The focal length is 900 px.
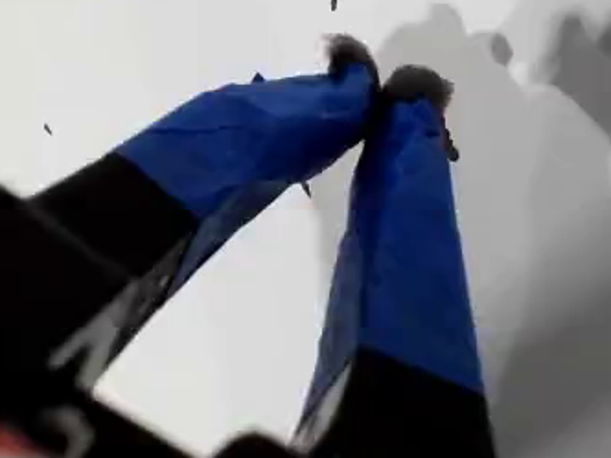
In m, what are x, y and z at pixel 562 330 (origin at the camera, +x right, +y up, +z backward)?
(0.056, -0.022, -0.198)

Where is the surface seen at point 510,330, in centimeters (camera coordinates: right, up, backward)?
(4.6, -2.3, -20.4)

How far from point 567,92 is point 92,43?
131mm

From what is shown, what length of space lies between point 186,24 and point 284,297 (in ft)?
0.24

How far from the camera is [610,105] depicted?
0.18 m

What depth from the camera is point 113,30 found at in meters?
0.24

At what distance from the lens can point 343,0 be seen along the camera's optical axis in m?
0.21

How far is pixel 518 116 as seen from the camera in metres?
0.19

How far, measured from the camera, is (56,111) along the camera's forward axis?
26.0 cm

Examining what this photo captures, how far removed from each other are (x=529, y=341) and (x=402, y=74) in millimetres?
66

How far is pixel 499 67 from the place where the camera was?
0.19 meters

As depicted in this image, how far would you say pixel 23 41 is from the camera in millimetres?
261

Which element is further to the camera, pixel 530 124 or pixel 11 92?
pixel 11 92

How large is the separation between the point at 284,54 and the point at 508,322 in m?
0.08

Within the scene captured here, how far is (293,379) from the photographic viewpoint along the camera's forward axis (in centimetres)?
23.6

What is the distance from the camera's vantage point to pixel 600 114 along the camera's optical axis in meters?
0.18

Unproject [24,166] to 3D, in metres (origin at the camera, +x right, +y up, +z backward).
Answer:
(-0.082, 0.019, -0.272)

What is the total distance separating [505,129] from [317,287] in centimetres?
6.3

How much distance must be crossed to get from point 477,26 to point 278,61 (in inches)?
2.02

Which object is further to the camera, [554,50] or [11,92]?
[11,92]
